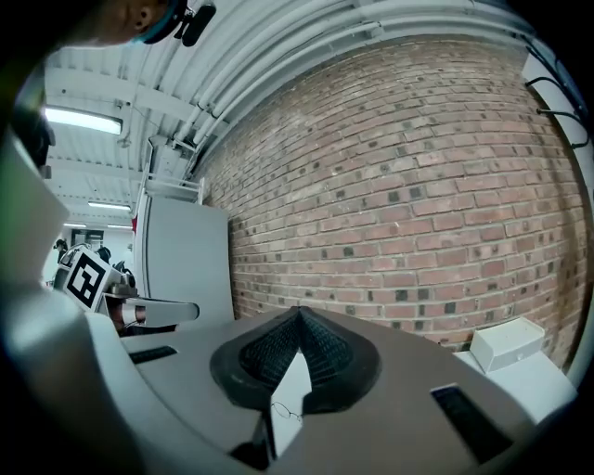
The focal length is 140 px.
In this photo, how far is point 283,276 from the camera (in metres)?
0.698

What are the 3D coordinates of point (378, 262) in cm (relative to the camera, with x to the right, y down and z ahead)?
(28.1, 8.4, 46.4)

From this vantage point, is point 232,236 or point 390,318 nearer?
point 390,318

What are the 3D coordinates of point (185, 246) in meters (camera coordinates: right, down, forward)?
(-0.635, 0.042, 0.645)

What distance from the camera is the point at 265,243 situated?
30.60 inches

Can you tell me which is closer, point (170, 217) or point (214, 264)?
point (170, 217)

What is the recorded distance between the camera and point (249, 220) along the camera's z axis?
87.6cm

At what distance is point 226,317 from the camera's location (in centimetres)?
78.9

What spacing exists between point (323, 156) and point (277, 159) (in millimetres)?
310

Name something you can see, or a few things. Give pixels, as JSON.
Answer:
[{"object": "glasses", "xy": [286, 412]}]

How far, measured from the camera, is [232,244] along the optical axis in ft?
3.210

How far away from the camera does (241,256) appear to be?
0.908m

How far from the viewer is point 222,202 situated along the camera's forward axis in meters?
1.110

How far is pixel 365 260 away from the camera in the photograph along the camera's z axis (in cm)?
49.0

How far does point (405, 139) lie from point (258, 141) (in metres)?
0.923

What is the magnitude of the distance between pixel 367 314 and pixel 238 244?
2.863ft

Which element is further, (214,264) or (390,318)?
(214,264)

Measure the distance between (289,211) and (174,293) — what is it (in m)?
0.748
